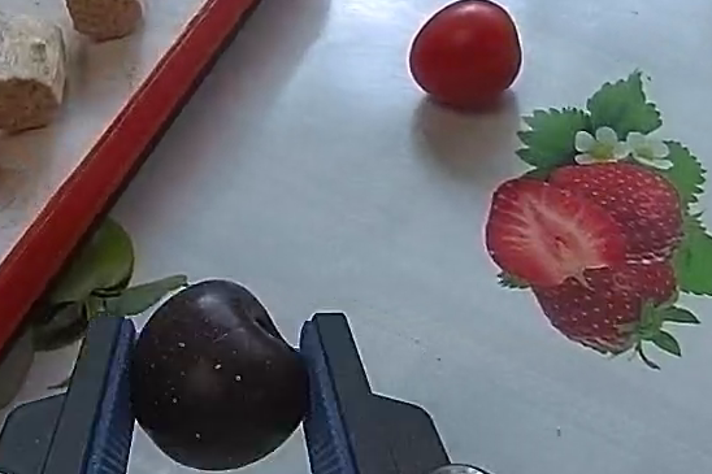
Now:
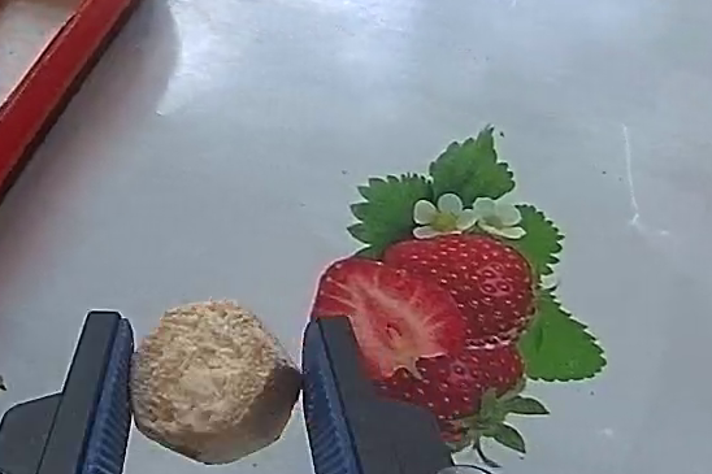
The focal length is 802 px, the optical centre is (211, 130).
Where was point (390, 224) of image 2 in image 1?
[554, 150]
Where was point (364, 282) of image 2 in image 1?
[533, 200]
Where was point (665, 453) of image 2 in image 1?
out of view
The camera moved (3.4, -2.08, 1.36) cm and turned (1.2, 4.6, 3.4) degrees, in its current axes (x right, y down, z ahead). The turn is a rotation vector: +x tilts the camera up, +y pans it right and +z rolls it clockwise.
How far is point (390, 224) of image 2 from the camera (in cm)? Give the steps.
Match in image 1: (554, 150)
Lens distortion: too large to triangulate
Depth ≈ 21.5 cm
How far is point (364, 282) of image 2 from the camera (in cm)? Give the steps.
Match in image 1: (533, 200)
Lens distortion: too large to triangulate
Depth ≈ 20.5 cm
